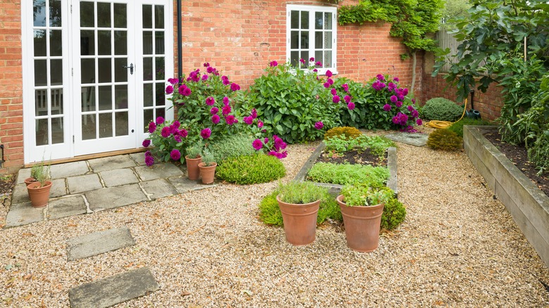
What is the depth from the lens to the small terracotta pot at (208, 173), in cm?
556.2
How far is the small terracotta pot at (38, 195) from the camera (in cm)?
468.8
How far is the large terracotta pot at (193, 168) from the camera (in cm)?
571.1
